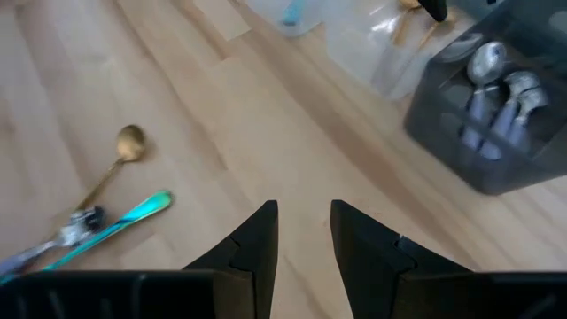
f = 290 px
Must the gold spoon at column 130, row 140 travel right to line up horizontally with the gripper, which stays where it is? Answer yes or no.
Yes
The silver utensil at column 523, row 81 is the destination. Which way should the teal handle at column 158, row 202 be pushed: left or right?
Right
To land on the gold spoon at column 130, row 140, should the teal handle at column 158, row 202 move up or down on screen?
Up
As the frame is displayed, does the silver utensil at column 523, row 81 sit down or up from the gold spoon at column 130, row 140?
Up
